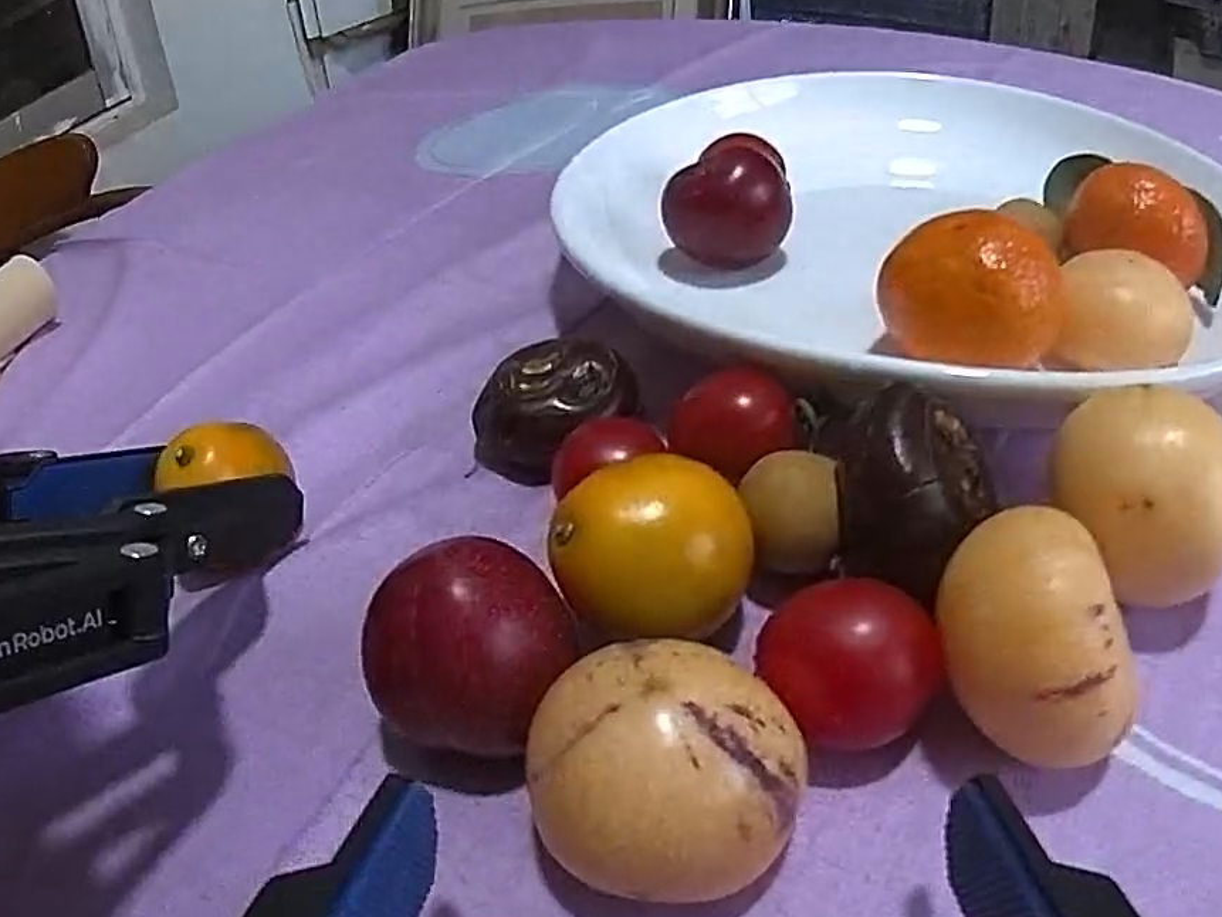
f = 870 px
<question>To drop the white oval plate located at (879, 149) out of the shot soonest, which way should the camera pan, right or left?</question>
<answer>left</answer>
<question>If a crop mistakenly cut the part of the white oval plate located at (879, 149) out of the photo, which half was removed, left or right?</question>
<answer>right</answer>
